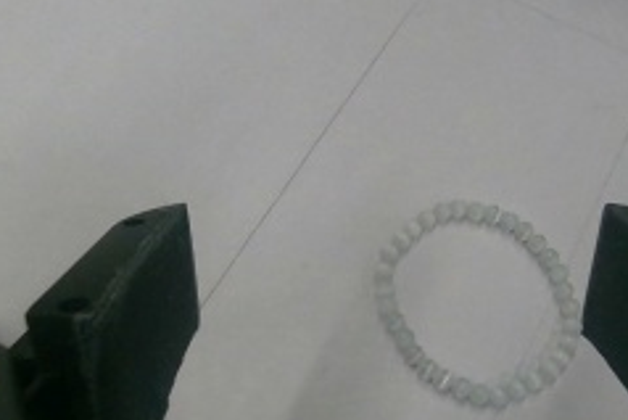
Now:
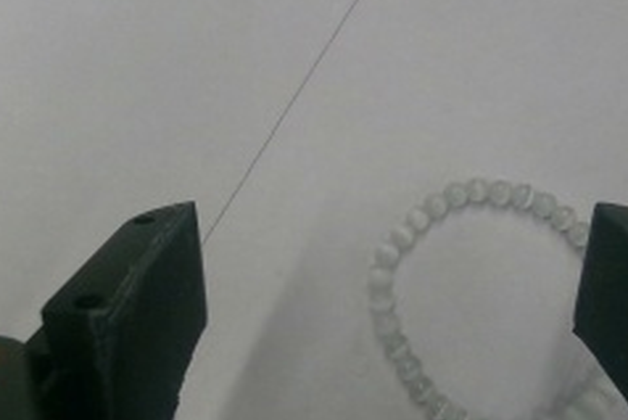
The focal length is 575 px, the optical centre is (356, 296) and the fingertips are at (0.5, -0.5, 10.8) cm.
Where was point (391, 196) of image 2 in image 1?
[394, 211]
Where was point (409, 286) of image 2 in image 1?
[406, 278]
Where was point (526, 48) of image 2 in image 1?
[497, 107]
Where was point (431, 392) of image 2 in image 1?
[420, 356]
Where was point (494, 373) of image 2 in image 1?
[471, 344]
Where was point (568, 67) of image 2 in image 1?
[528, 122]
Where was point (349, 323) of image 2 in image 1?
[358, 304]
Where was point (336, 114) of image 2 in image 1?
[352, 150]
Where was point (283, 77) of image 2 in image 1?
[312, 122]
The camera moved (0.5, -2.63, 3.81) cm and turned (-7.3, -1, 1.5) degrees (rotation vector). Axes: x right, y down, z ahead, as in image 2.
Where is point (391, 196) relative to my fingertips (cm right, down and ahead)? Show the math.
In image 1: (394, 211)
Lens distortion: small
Corrected for the turn = (394, 211) rotated by (7.3, 1, -1.5) degrees = (402, 133)
Disparity in y = 133 - 196 = -63 px
Pixels from centre = 133 - 296 = -163 px
Depth = (focal length · move down - pixels from centre · move ahead) / disparity = (575 · (-2.63) - (-163) · 3.81) / (-63) = (-1512.25 - (-621.03)) / (-63) = -891.22 / (-63) = 14.1 cm
Right of the camera = (x - centre x) · depth / focal length = (391 - 356) · 14.1 / 575 = 0.9 cm
Down from the camera = (y - centre y) · depth / focal length = (196 - 296) · 14.1 / 575 = -2.5 cm
From the fingertips = (right, down, depth) - fingertips = (0.9, -2.5, 14.1) - (0.5, -0.5, 10.8) = (0.4, -2.0, 3.3) cm
Between the fingers? no
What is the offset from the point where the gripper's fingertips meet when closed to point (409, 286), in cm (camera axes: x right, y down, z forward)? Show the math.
In image 1: (406, 278)
Lens distortion: small
Corrected for the turn = (406, 278) rotated by (7.3, 1, -1.5) degrees = (415, 202)
Disparity in y = 202 - 286 = -84 px
Pixels from centre = 202 - 296 = -94 px
Depth = (focal length · move down - pixels from centre · move ahead) / disparity = (575 · (-2.63) - (-94) · 3.81) / (-84) = (-1512.25 - (-358.14)) / (-84) = -1154.11 / (-84) = 13.7 cm
Right of the camera = (x - centre x) · depth / focal length = (409 - 356) · 13.7 / 575 = 1.3 cm
Down from the camera = (y - centre y) · depth / focal length = (286 - 296) · 13.7 / 575 = -0.2 cm
From the fingertips = (right, down, depth) - fingertips = (1.3, -0.2, 13.7) - (0.5, -0.5, 10.8) = (0.8, 0.3, 2.9) cm
Between the fingers? no
